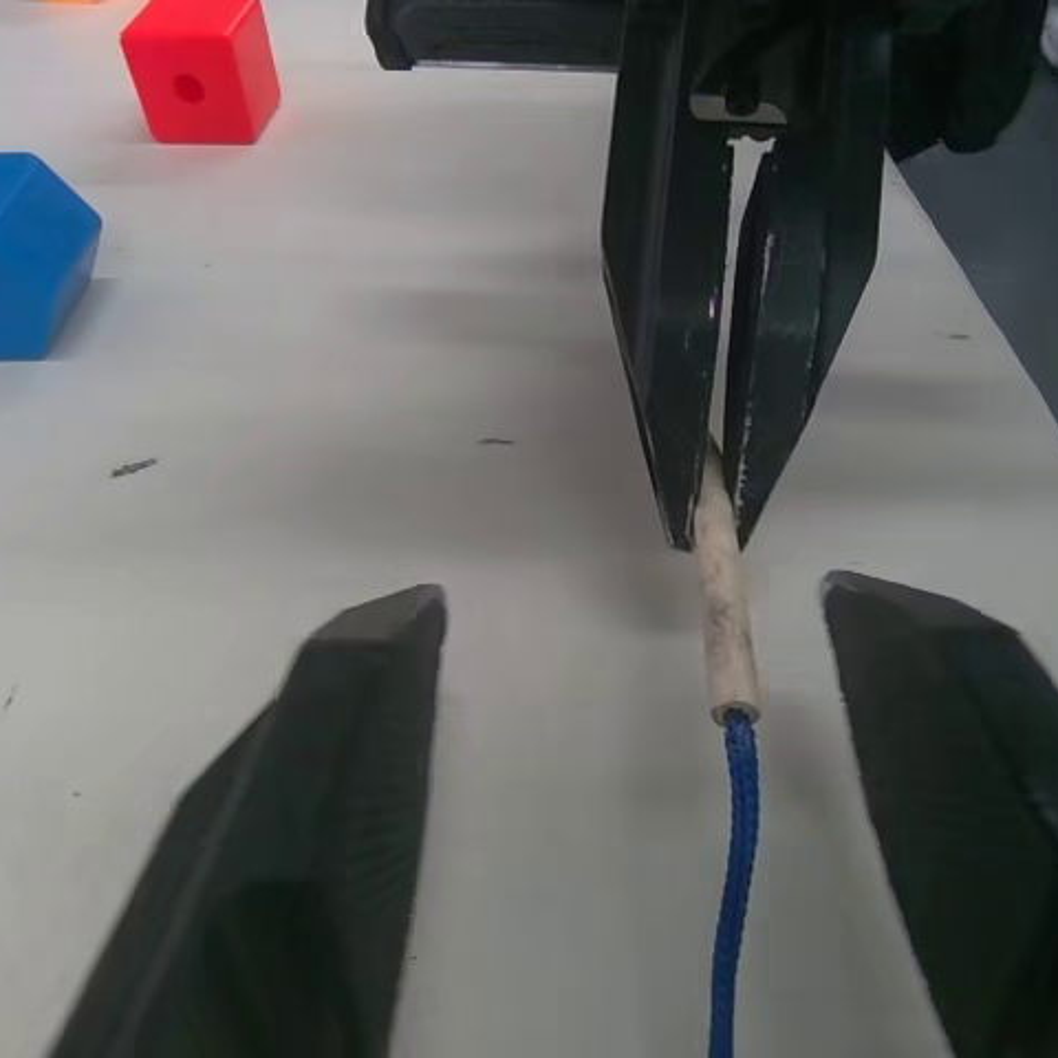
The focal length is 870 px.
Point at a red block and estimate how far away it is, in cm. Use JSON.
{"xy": [197, 54], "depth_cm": 21.3}
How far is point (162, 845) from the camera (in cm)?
6.2
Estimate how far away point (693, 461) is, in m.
0.11
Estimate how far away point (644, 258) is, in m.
0.11
